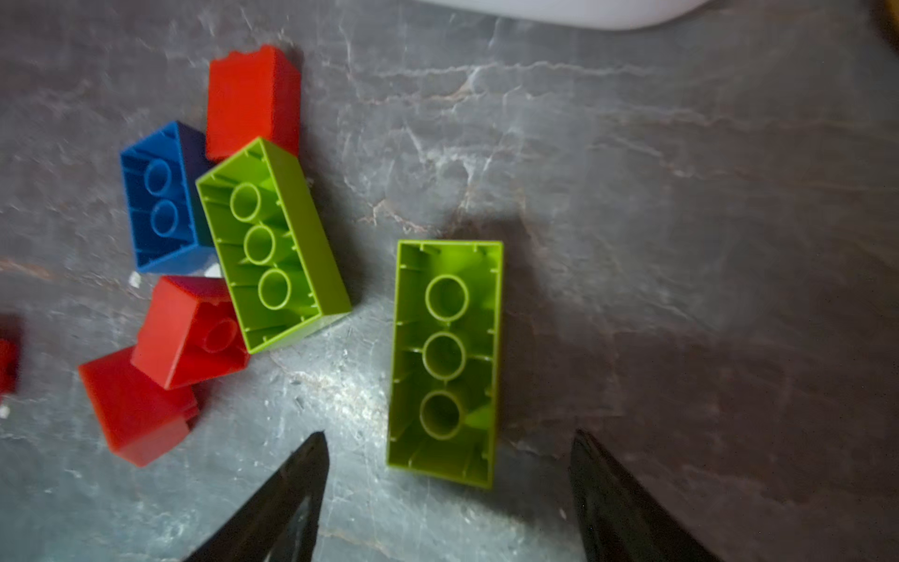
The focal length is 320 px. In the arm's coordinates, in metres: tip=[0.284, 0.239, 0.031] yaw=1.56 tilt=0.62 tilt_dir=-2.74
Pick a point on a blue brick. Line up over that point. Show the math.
Blue brick: at (163, 204)
Where the gripper would land: (440, 453)
Gap right in the image ≈ -0.110 m
Gap up in the image ≈ 0.078 m
Image right, in the arm's axes = (cos(yaw), sin(yaw)) = (cos(1.56), sin(1.56)) = (0.011, 1.000)
Image up, in the arm's axes = (-sin(yaw), cos(yaw)) = (-1.000, 0.011)
Move = gap right × image right + gap up × image up = -0.110 × (0.011, 1.000) + 0.078 × (-1.000, 0.011) = (-0.079, -0.109) m
Goal = tip + move = (0.284, 0.239) + (-0.079, -0.109) = (0.205, 0.130) m
Distance to move = √((-0.079)² + (-0.109)²) = 0.135 m
Already lined up (within 0.02 m)? 0.135 ≥ 0.02, so no
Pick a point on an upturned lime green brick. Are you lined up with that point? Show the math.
Upturned lime green brick: at (445, 359)
Where the gripper would land: (440, 453)
Gap right in the image ≈ 0.002 m
Gap up in the image ≈ 0.026 m
Image right, in the arm's axes = (cos(yaw), sin(yaw)) = (cos(1.56), sin(1.56)) = (0.011, 1.000)
Image up, in the arm's axes = (-sin(yaw), cos(yaw)) = (-1.000, 0.011)
Move = gap right × image right + gap up × image up = 0.002 × (0.011, 1.000) + 0.026 × (-1.000, 0.011) = (-0.026, 0.002) m
Goal = tip + move = (0.284, 0.239) + (-0.026, 0.002) = (0.258, 0.241) m
Distance to move = √((-0.026)² + 0.002²) = 0.026 m
Lined up (within 0.02 m)? 0.026 ≥ 0.02, so no
